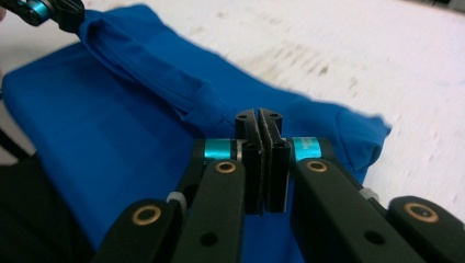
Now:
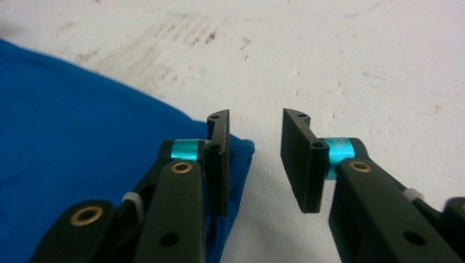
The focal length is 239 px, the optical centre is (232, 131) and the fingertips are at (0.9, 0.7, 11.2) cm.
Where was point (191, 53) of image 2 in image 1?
[307, 79]
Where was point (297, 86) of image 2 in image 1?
[399, 127]
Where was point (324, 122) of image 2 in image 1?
[421, 162]
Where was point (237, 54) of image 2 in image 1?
[347, 89]
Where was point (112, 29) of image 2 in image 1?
[237, 41]
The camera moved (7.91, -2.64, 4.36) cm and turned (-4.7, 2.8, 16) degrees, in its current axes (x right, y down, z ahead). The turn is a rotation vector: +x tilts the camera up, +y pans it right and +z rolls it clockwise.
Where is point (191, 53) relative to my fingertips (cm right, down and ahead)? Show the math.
Match in image 1: (307, 79)
Lens distortion: small
With the camera's turn undone = (307, 79) rotated by (4.7, -2.8, -16) degrees = (276, 42)
Parallax in x = 276 - 191 = 85 px
Pixels from centre = 276 - 232 = 44 px
Depth = (focal length * move right - pixels from centre * move ahead) / parallax = (239 * 7.91 - 44 * 4.36) / 85 = (1890.49 - 191.84) / 85 = 1698.65 / 85 = 20.0 cm
Right of the camera = (x - centre x) * depth / focal length = (191 - 232) * 20.0 / 239 = -3.4 cm
Down from the camera = (y - centre y) * depth / focal length = (53 - 131) * 20.0 / 239 = -6.5 cm
From the fingertips = (right, down, depth) - fingertips = (-3.4, -6.5, 20.0) - (0.9, 0.7, 11.2) = (-4.3, -7.2, 8.8) cm
Between the fingers? no
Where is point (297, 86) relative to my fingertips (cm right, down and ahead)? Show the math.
Match in image 1: (399, 127)
Lens distortion: small
With the camera's turn undone = (399, 127) rotated by (4.7, -2.8, -16) degrees = (374, 64)
Parallax in x = 374 - 297 = 77 px
Pixels from centre = 374 - 232 = 142 px
Depth = (focal length * move right - pixels from centre * move ahead) / parallax = (239 * 7.91 - 142 * 4.36) / 77 = (1890.49 - 619.12) / 77 = 1271.37 / 77 = 16.5 cm
Right of the camera = (x - centre x) * depth / focal length = (297 - 232) * 16.5 / 239 = 4.5 cm
Down from the camera = (y - centre y) * depth / focal length = (86 - 131) * 16.5 / 239 = -3.1 cm
From the fingertips = (right, down, depth) - fingertips = (4.5, -3.1, 16.5) - (0.9, 0.7, 11.2) = (3.6, -3.8, 5.3) cm
Between the fingers? no
